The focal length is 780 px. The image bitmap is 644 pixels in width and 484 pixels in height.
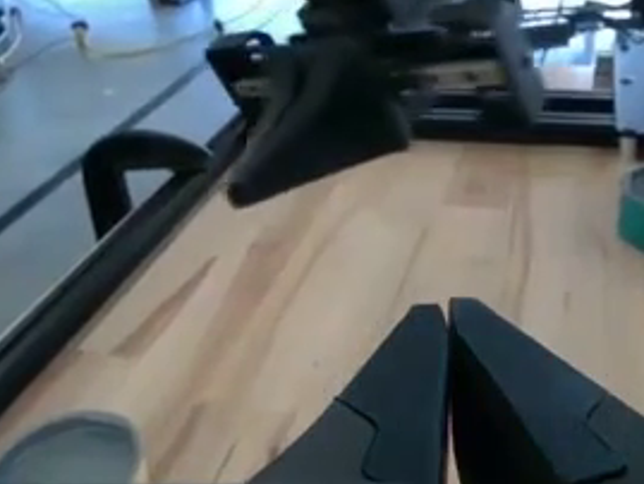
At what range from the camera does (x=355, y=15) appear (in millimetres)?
328

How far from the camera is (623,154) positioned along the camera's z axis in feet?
1.887

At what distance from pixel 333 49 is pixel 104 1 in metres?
4.634

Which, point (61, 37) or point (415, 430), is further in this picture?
point (61, 37)

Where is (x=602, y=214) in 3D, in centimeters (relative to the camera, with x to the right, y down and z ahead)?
(19.0, -1.9, 51.5)

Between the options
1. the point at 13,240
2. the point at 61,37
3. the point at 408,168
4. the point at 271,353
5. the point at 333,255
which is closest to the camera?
the point at 271,353

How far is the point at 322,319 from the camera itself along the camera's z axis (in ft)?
1.478

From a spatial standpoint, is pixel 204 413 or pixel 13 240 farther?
pixel 13 240

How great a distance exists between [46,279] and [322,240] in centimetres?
172.0

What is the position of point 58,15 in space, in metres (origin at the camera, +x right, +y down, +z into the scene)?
(-1.477, -1.277, 4.385)

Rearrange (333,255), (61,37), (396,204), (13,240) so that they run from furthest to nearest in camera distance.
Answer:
(61,37) → (13,240) → (396,204) → (333,255)

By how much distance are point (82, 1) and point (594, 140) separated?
177.90 inches

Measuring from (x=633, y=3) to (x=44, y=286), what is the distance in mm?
1796

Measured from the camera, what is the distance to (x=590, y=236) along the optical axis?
0.494 metres

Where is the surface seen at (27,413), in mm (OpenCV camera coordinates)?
(-149, 87, 409)

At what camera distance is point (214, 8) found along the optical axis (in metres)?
4.097

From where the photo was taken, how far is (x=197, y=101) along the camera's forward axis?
307.7 cm

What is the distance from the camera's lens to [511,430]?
7.3 centimetres

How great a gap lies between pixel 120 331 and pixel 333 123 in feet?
0.670

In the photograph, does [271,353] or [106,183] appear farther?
[106,183]

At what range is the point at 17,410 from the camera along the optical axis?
41.1 centimetres

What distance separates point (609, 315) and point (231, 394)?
21.1 centimetres

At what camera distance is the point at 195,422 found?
0.391m
